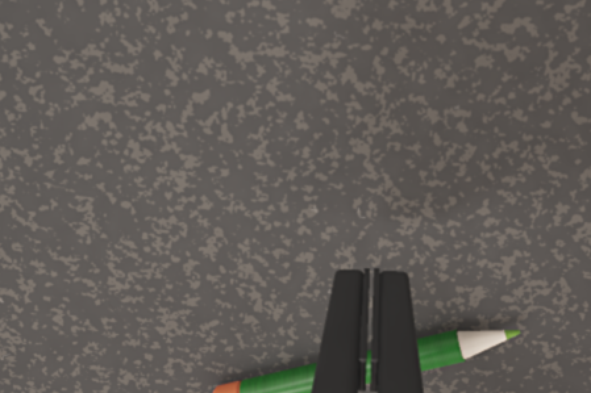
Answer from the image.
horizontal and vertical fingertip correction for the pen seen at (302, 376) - 2.0 cm to the left, 4.3 cm down.
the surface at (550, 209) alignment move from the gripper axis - 4.5 cm to the right, 0.7 cm up.
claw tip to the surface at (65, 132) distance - 8.3 cm.
